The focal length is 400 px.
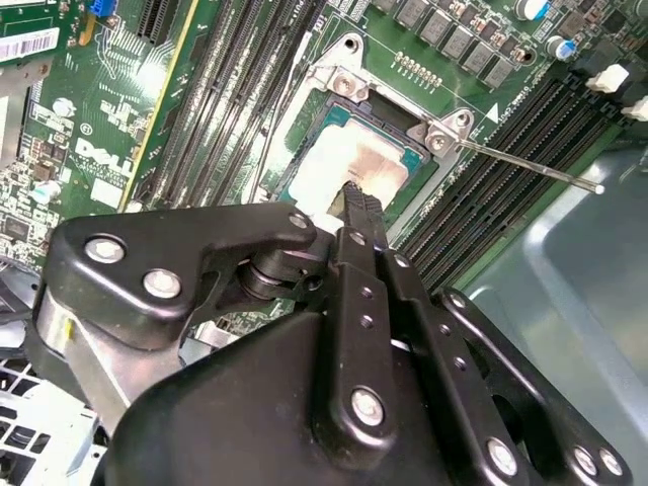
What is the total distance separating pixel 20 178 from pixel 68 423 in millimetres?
146

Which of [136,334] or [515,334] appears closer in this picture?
[136,334]

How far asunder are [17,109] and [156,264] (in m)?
0.150

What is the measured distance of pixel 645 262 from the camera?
5.63 inches

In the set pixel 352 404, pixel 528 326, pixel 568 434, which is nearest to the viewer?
pixel 352 404

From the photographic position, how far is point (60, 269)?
0.211 ft

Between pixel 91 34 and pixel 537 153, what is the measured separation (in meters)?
0.189

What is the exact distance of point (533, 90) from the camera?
0.162m

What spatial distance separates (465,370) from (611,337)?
0.305 ft

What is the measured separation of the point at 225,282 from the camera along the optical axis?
0.102 meters

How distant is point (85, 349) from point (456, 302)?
9.3 centimetres

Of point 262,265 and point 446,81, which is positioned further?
point 446,81

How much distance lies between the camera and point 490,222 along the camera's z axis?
0.628 ft

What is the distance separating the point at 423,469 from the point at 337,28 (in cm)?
14.6

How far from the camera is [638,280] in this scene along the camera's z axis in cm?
14.2

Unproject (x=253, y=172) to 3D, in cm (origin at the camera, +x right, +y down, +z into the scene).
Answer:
(-3.1, -3.1, 18.3)

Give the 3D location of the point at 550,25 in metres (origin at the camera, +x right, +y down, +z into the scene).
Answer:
(0.085, -0.081, 0.149)

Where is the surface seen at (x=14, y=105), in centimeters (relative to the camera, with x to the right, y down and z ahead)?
(-12.8, -5.6, 16.6)

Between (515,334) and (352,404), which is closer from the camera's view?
(352,404)

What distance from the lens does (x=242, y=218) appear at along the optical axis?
0.330 feet

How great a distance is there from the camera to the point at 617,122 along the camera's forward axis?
0.516 feet

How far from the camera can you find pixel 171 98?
146 millimetres

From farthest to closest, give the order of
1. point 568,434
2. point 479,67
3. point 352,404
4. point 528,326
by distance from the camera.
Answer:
point 528,326 → point 479,67 → point 568,434 → point 352,404
